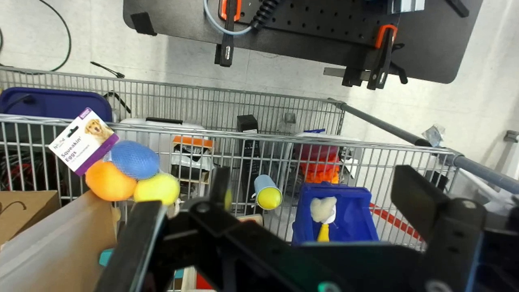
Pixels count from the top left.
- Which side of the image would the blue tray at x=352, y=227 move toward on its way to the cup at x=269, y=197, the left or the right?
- left
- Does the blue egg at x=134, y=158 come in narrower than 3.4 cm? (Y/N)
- N
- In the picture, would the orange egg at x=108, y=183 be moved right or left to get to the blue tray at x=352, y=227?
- right
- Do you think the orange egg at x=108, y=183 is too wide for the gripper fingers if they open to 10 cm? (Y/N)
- N
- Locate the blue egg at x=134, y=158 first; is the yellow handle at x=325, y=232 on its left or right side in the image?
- right
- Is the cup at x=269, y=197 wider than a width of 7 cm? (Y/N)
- N
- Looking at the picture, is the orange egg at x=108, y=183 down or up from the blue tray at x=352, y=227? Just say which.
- up
